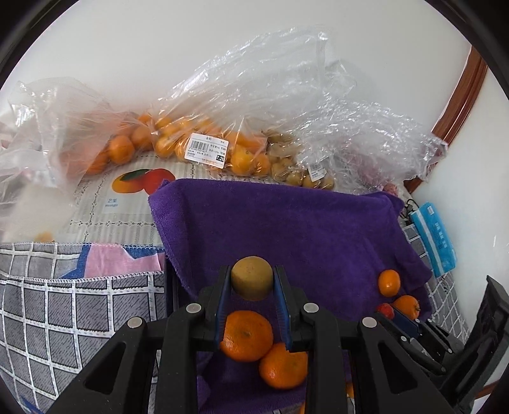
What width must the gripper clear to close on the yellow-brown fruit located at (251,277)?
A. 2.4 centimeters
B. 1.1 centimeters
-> A
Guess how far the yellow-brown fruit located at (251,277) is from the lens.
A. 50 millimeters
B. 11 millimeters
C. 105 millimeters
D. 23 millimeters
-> C
